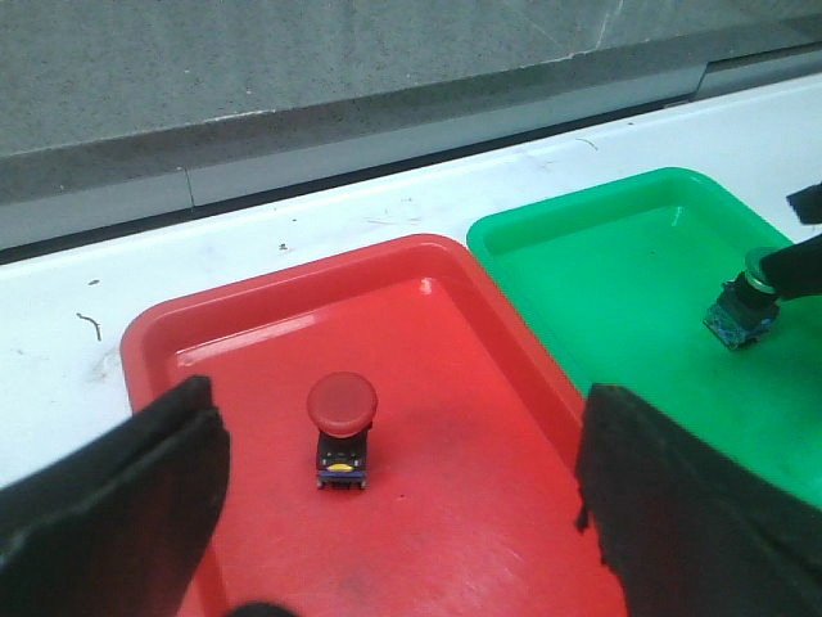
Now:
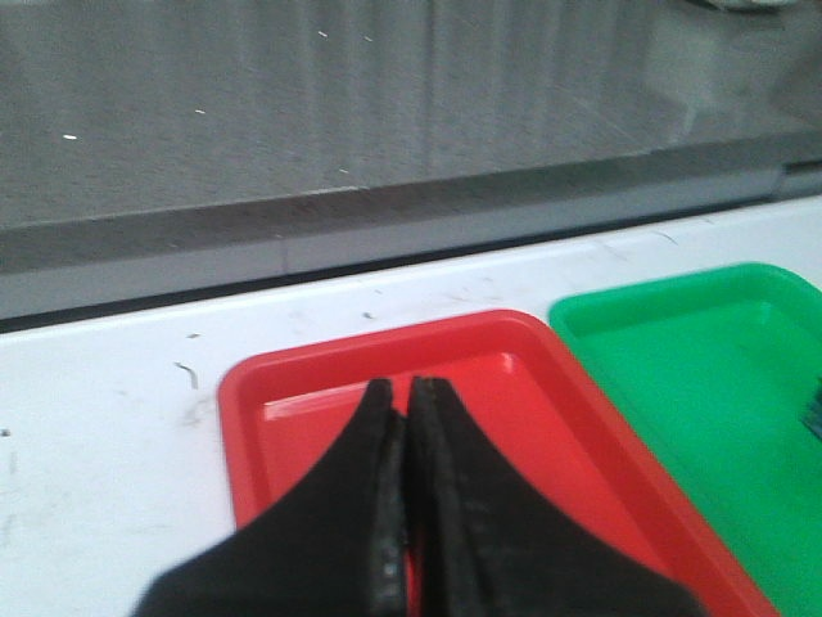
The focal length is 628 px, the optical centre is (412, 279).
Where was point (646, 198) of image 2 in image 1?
[570, 104]
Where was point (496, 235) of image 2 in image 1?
[417, 152]
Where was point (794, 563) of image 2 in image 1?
hidden
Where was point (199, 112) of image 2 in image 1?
[83, 26]
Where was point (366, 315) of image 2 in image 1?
[283, 247]
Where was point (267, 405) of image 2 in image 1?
[179, 353]
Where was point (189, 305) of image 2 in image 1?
[91, 246]
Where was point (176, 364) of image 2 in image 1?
[77, 315]
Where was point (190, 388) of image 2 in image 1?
[94, 340]
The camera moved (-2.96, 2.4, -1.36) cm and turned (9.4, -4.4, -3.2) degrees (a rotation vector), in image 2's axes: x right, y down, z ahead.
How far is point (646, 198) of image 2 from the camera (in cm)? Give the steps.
Same point in image 1: (570, 104)
Lens distortion: small
Without the rotation = (570, 104) rotated by (-9.4, 4.4, 3.2) degrees = (623, 219)
Parallax in x = 623 - 646 = -23 px
Pixels from centre = 623 - 412 = 211 px
Depth = (focal length * move right - pixels from centre * move ahead) / parallax = (628 * (-2.96) - 211 * (-1.36)) / (-23) = (-1858.88 - (-286.96)) / (-23) = -1571.92 / (-23) = 68.3 cm
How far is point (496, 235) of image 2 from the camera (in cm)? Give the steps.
Same point in image 1: (417, 152)
Lens distortion: small
Without the rotation = (417, 152) rotated by (-9.4, 4.4, 3.2) degrees = (469, 258)
Parallax in x = 469 - 496 = -27 px
Pixels from centre = 469 - 412 = 57 px
Depth = (focal length * move right - pixels from centre * move ahead) / parallax = (628 * (-2.96) - 57 * (-1.36)) / (-27) = (-1858.88 - (-77.52)) / (-27) = -1781.36 / (-27) = 66.0 cm
